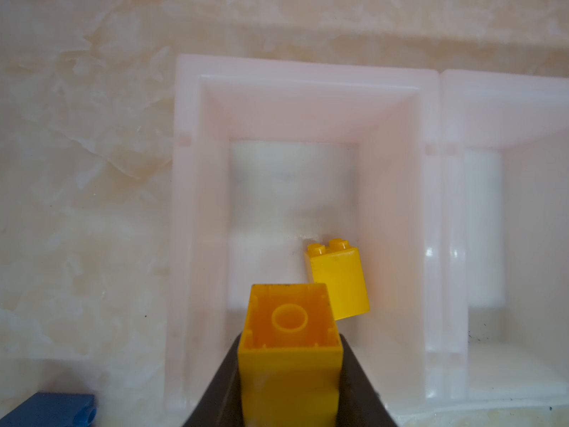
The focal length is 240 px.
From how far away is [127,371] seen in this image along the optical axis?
0.174 m

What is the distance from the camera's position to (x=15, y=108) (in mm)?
174

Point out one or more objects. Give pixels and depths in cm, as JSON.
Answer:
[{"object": "yellow brick", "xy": [291, 333], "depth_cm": 7.7}]

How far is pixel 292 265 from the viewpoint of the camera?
0.180m

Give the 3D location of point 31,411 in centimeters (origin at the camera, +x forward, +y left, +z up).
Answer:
(15.5, 15.8, -11.6)

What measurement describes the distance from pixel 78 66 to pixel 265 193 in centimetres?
16.3

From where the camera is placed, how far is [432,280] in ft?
0.350

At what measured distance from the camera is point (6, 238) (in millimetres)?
172

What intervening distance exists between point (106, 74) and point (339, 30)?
0.595 feet

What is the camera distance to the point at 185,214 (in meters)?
0.102

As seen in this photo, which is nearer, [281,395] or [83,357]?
[281,395]

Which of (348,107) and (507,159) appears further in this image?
(507,159)

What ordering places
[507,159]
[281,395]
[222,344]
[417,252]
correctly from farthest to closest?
[507,159] > [222,344] > [417,252] > [281,395]

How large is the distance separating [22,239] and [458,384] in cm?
27.6

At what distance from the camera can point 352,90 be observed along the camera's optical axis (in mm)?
109

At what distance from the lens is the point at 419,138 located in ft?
0.356

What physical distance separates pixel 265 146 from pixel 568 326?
8.99 inches

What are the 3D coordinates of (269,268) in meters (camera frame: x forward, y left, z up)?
(0.179, 0.011, -0.038)
